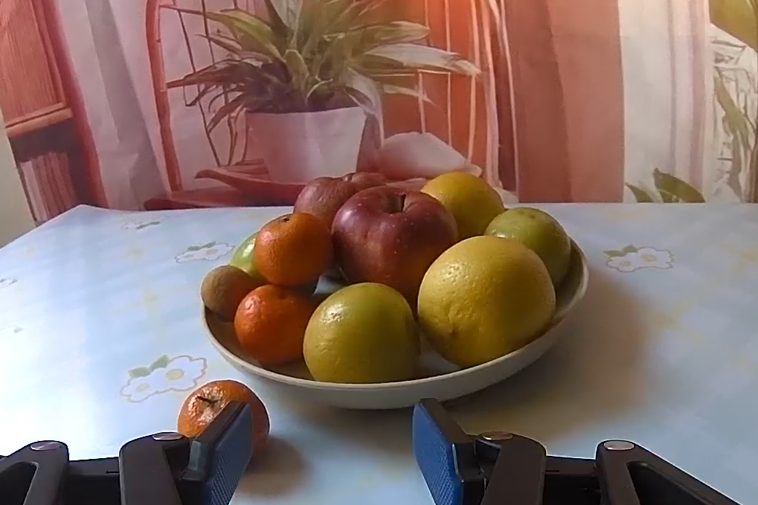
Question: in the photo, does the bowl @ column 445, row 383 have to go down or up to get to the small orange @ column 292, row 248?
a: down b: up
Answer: b

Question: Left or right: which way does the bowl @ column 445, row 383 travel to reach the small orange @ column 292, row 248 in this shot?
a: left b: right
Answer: a

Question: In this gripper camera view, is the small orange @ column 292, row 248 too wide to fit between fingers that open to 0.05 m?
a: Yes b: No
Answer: b

